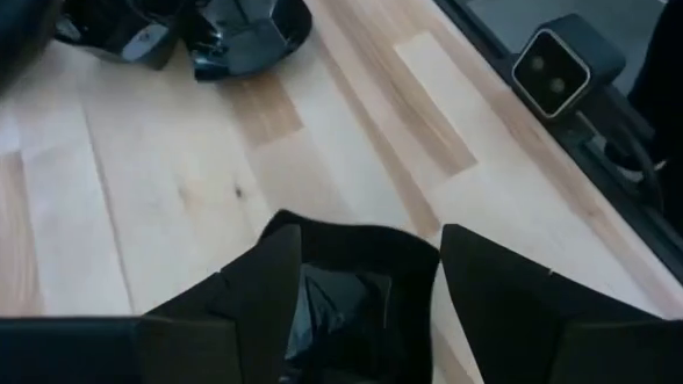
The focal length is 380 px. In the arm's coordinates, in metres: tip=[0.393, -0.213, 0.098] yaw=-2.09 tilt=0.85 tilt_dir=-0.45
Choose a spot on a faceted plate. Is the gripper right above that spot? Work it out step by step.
Faceted plate: at (337, 304)
Going straight down, the gripper lands at: (373, 307)
Offset right in the picture ≈ -0.019 m
Offset up in the picture ≈ 0.002 m
Picture right, in the arm's axes = (cos(yaw), sin(yaw)) = (cos(-2.09), sin(-2.09)) = (-0.496, -0.868)
Picture up, in the arm's axes = (-sin(yaw), cos(yaw)) = (0.868, -0.496)
Move = offset right × picture right + offset up × picture up = -0.019 × (-0.496, -0.868) + 0.002 × (0.868, -0.496) = (0.011, 0.015) m
New position = tip + move = (0.393, -0.213) + (0.011, 0.015) = (0.404, -0.198) m
Distance to move = √(0.011² + 0.015²) = 0.019 m
Lined up (within 0.02 m)? 0.019 < 0.02, so yes
